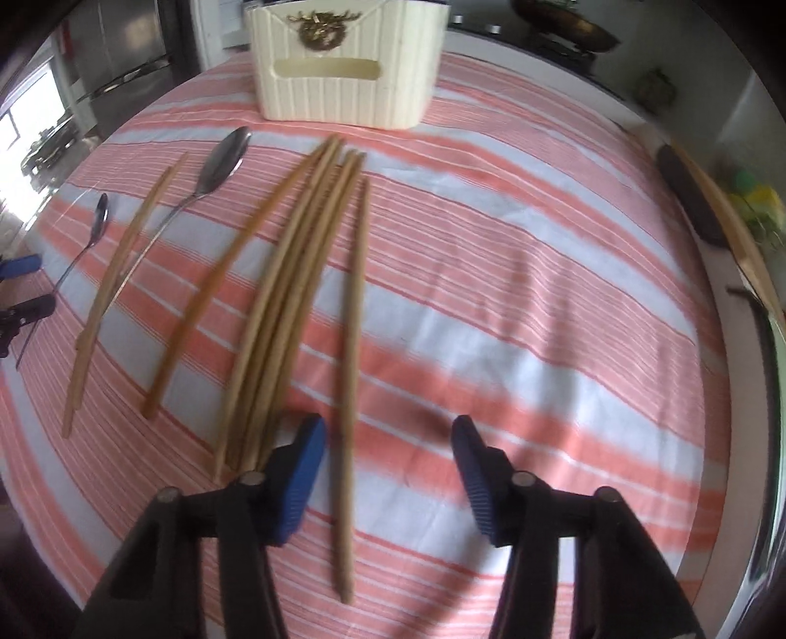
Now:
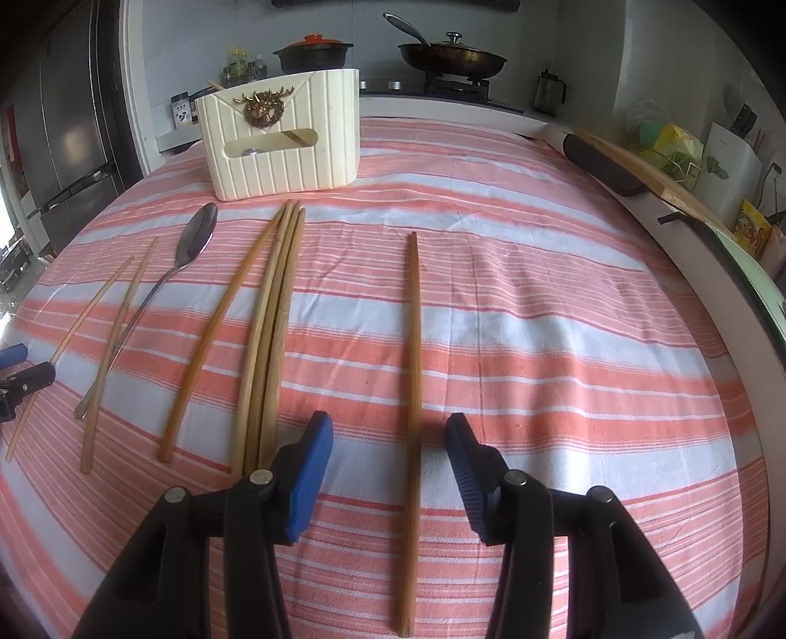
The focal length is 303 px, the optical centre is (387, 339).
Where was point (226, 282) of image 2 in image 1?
[240, 226]
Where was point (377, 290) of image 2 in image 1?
[397, 279]
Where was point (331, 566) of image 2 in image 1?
[272, 553]
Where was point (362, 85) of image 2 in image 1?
[457, 19]
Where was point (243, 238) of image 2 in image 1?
[272, 173]
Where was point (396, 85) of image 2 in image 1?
[495, 29]
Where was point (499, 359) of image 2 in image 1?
[496, 406]
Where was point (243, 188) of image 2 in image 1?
[289, 111]
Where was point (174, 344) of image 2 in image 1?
[172, 291]
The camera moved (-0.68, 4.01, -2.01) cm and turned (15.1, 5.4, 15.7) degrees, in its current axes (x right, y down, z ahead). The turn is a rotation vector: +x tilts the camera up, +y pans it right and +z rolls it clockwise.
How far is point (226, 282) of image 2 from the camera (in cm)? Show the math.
Same point in image 1: (240, 226)
Lens distortion: too large to triangulate
Depth by eye: about 17.9 cm
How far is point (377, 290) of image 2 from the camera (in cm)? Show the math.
Same point in image 1: (397, 279)
Lens distortion: small
Without the rotation = (397, 279) rotated by (-15.1, -5.4, -15.7) degrees = (363, 362)
Disparity in y = 362 - 290 = 72 px
Pixels from centre = 362 - 339 = 23 px
Depth = (focal length * move down - pixels from centre * move ahead) / disparity = (303 * 4.01 - 23 * (-2.01)) / 72 = (1215.03 - (-46.23)) / 72 = 1261.26 / 72 = 17.5 cm
